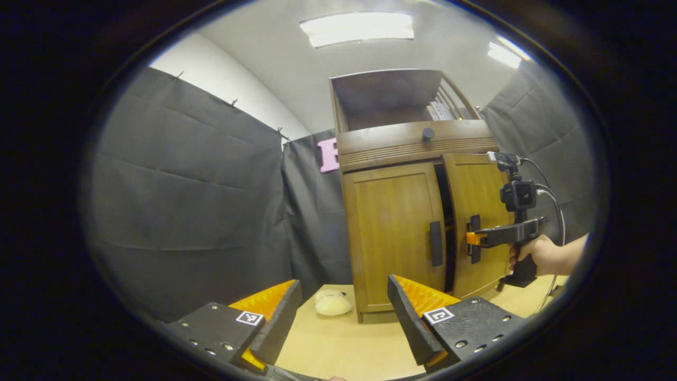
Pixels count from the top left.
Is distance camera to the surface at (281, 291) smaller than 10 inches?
yes
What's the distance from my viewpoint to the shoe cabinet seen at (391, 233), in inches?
Depth: 16.6 inches.
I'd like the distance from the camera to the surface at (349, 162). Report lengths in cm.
Approximately 48.6 centimetres.
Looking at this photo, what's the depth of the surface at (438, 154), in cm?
Around 41.8 centimetres.
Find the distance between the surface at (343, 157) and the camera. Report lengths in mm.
Roughly 493 millimetres from the viewpoint.
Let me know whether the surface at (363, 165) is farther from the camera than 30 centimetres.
yes
